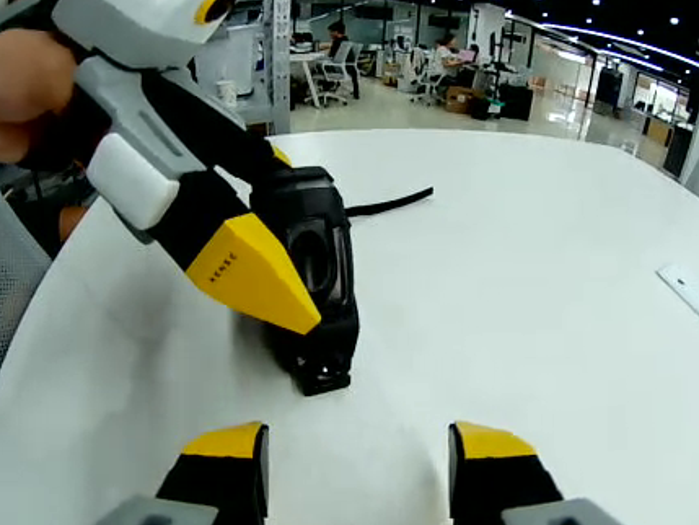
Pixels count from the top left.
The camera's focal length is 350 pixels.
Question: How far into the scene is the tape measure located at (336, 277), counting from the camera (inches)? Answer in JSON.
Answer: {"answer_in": 5.8}

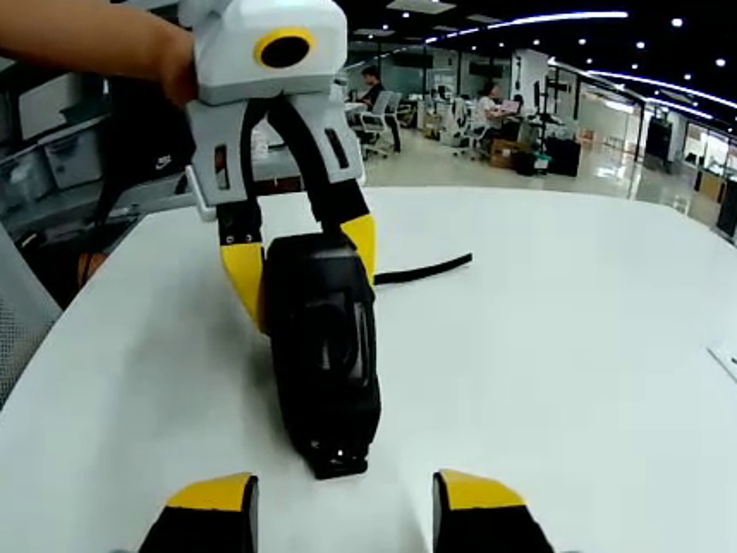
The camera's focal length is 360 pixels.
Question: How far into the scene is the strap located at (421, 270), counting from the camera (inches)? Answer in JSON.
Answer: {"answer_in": 11.9}

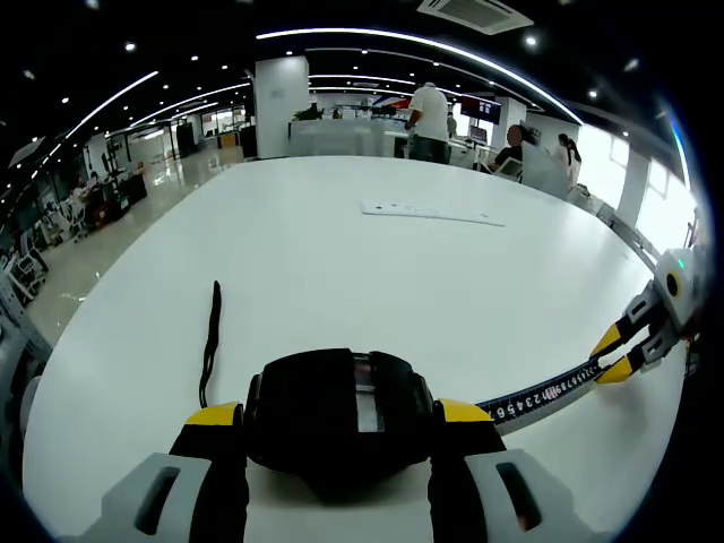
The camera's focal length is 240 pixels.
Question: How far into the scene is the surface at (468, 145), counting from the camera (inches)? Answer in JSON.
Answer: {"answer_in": 121.4}

